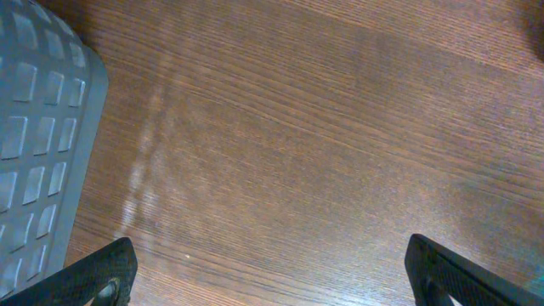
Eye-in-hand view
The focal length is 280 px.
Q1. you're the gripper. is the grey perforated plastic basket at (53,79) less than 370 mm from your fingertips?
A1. Yes.

